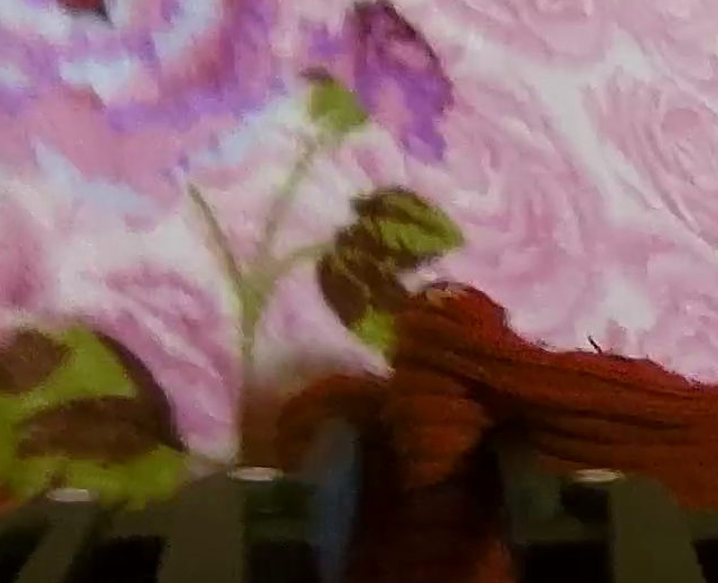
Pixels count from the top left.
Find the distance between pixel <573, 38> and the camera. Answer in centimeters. 32.8cm or so.
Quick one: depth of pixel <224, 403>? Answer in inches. I'd estimate 7.2in.
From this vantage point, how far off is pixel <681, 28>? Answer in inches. Roughly 15.8in.
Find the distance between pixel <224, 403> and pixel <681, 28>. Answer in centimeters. My estimate is 33.7cm.
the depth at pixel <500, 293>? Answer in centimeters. It's about 24.6cm away.
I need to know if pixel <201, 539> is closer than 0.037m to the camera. No.
